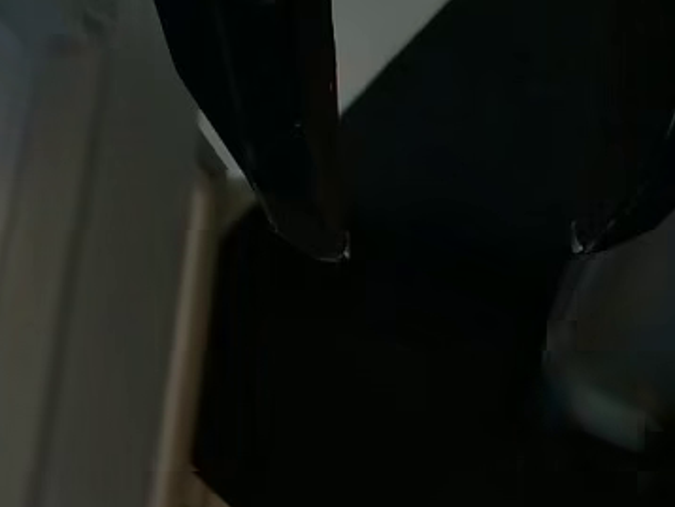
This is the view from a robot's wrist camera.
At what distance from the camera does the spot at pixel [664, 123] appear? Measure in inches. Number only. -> 3.1
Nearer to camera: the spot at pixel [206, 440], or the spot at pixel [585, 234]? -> spot at pixel [585, 234]
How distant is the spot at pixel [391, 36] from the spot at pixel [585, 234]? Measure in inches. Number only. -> 26.2
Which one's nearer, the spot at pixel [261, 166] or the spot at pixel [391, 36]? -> spot at pixel [261, 166]
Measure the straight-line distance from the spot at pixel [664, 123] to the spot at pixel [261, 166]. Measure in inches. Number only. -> 1.7
